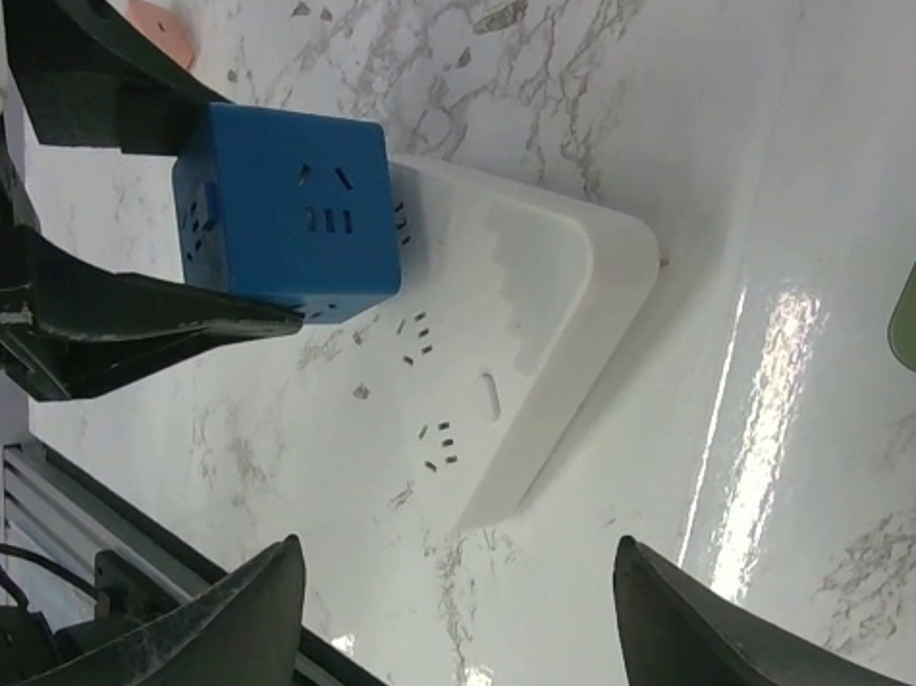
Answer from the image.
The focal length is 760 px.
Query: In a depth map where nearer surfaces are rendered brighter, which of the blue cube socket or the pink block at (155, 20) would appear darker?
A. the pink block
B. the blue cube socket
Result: A
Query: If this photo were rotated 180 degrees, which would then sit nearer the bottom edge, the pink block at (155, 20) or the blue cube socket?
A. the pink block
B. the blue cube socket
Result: A
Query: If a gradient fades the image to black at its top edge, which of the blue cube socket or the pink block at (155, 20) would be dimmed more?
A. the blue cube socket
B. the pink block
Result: B
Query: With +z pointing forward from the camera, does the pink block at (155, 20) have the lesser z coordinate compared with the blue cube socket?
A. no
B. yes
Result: A
